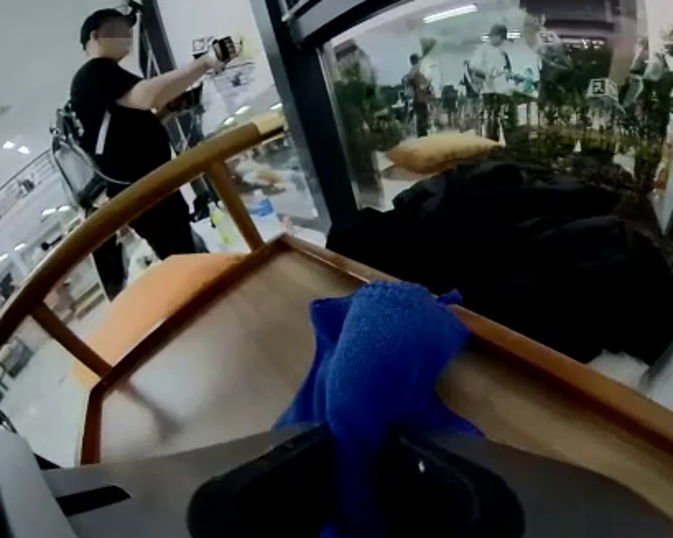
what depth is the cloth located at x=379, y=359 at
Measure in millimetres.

approximately 89 millimetres

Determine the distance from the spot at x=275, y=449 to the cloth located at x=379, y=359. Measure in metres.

approximately 0.049 metres

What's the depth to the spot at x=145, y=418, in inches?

approximately 6.1 inches

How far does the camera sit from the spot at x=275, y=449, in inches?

approximately 2.7 inches

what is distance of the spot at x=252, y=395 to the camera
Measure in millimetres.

approximately 143 millimetres

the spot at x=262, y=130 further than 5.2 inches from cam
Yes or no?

yes

